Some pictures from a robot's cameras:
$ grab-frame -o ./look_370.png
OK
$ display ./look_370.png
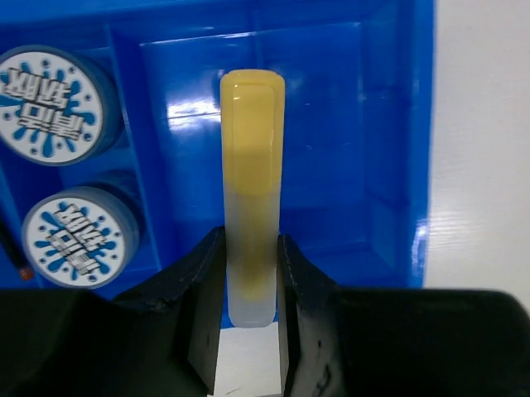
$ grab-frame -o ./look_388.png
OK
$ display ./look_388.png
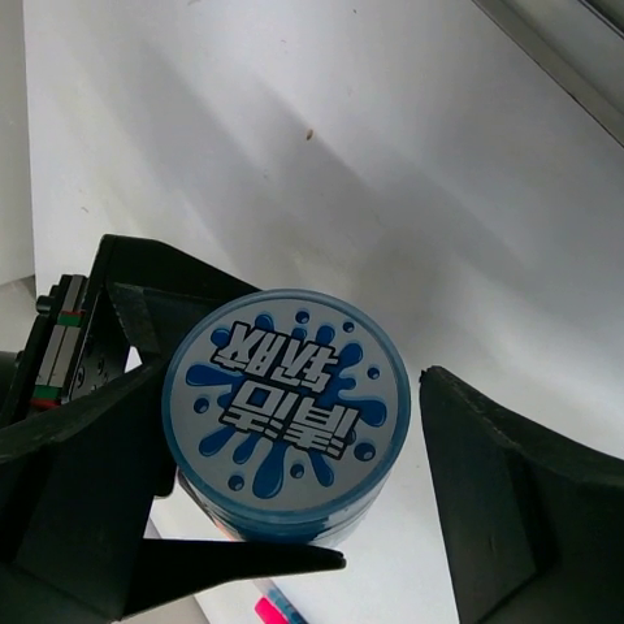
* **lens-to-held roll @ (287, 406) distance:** 11.9 cm.
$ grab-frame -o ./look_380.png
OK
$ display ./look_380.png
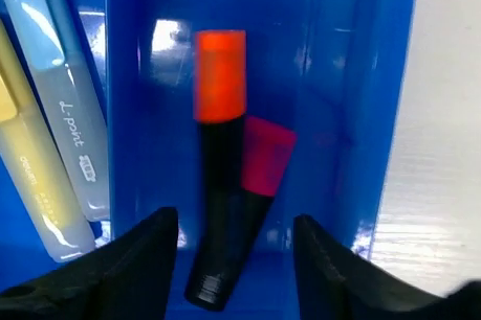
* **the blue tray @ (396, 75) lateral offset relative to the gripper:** Right by 5.1 cm.
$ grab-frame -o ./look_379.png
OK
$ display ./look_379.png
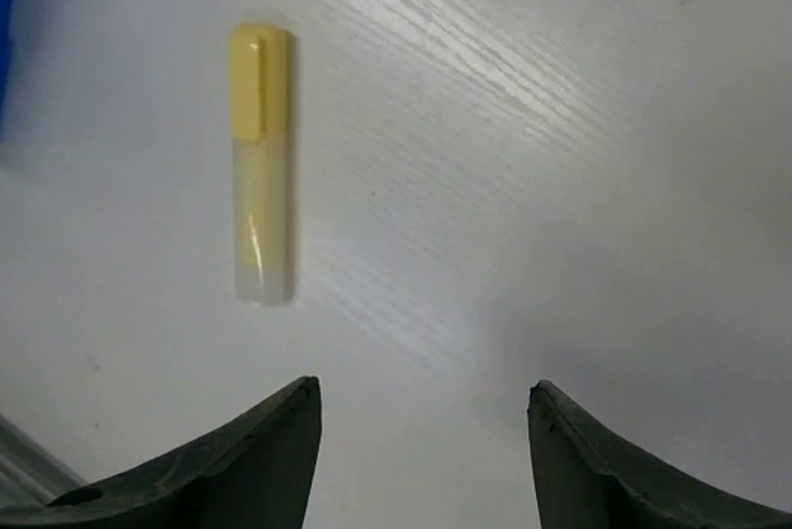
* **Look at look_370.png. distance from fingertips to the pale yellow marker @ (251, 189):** 2.9 cm.
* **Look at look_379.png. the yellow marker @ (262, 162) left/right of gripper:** Left.
